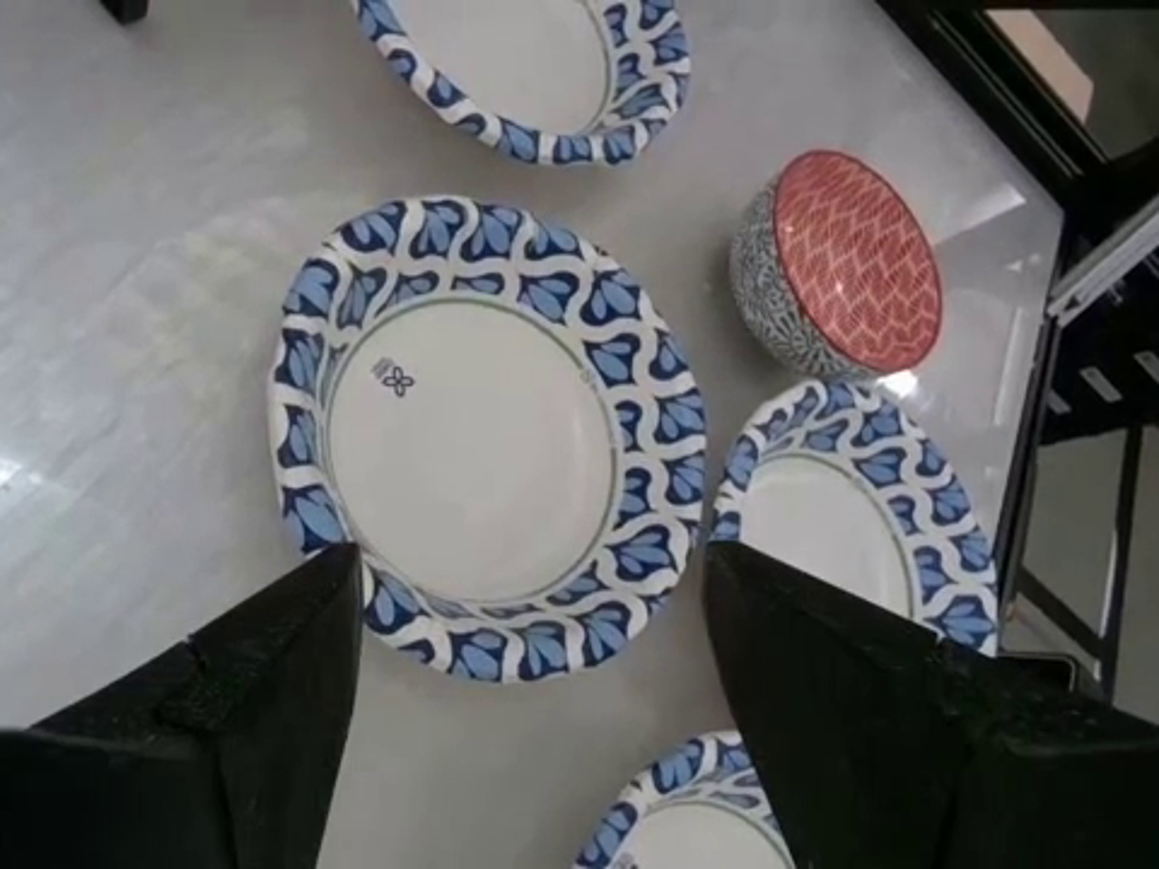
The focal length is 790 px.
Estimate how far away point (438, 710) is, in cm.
29.8
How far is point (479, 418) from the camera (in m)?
0.33
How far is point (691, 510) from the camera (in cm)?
32.0
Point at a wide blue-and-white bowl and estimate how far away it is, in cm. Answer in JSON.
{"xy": [645, 95], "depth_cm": 38.4}
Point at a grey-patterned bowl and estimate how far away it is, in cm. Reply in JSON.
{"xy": [834, 276], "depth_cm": 38.0}
